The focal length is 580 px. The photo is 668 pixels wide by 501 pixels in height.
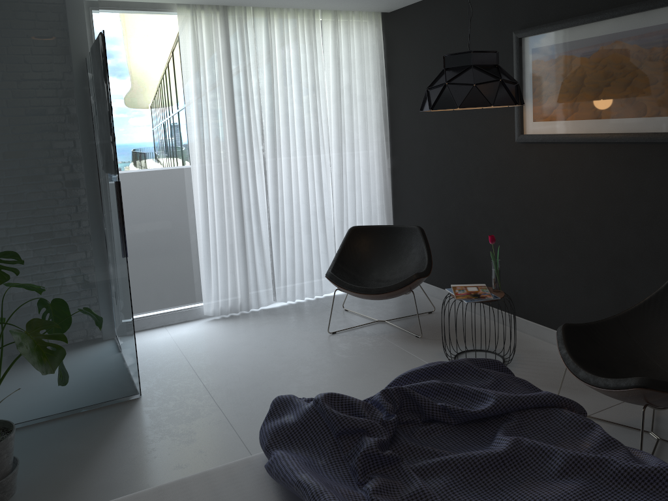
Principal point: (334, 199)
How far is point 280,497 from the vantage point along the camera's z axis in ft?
5.58

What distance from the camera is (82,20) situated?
307cm

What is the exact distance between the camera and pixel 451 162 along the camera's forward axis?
457cm

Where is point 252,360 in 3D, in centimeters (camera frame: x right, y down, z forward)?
(-54, 107, 382)

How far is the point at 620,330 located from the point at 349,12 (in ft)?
11.2

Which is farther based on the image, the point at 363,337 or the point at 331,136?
the point at 331,136

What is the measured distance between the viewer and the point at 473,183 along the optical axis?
14.3ft

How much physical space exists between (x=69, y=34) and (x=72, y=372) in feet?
6.04

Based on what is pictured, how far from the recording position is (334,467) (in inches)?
65.0

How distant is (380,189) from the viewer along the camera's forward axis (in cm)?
531

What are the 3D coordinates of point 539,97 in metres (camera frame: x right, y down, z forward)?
(1.31, -0.65, 3.69)

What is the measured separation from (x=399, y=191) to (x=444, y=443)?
3.61m

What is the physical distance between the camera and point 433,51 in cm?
461

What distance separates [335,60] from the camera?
498cm

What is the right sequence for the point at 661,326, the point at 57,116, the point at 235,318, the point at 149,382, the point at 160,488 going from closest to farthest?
the point at 160,488 → the point at 661,326 → the point at 57,116 → the point at 149,382 → the point at 235,318

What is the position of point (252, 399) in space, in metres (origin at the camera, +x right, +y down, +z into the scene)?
(-0.46, 1.14, 3.27)

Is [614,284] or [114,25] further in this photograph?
[114,25]

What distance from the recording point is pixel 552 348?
374 cm

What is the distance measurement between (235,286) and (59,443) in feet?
6.55

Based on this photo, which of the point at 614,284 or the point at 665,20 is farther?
the point at 614,284

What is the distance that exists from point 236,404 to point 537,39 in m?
2.86

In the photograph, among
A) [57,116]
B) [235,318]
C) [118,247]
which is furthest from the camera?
[235,318]

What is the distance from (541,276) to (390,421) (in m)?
2.41
